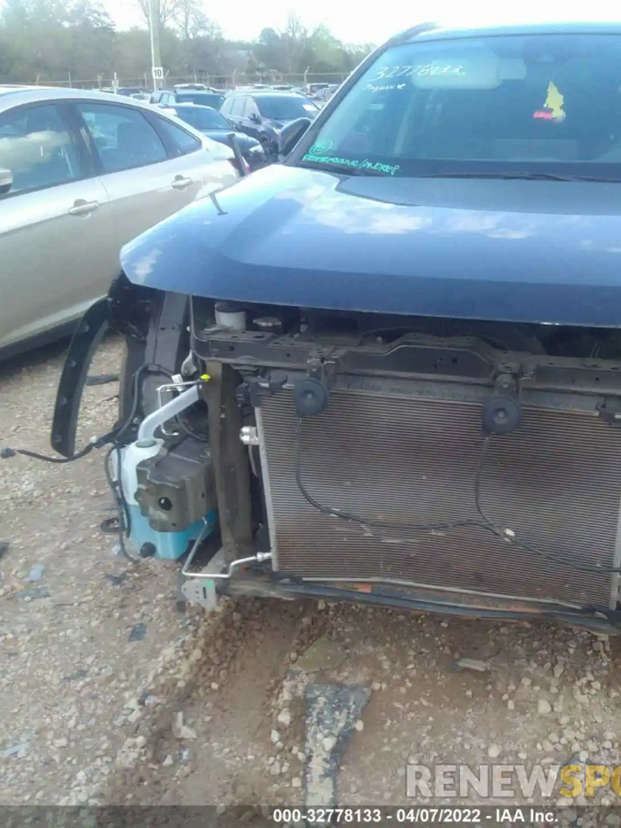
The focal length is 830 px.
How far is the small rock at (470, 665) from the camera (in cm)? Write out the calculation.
Endpoints: (455, 662), (490, 667)
Real size ≈ 11.1 cm
Size in pixels = √((490 - 455)² + (667 - 662)²) = 35 px
Distance = focal length × real size / size in pixels = 830 × 11.1 / 35 = 263.2 cm
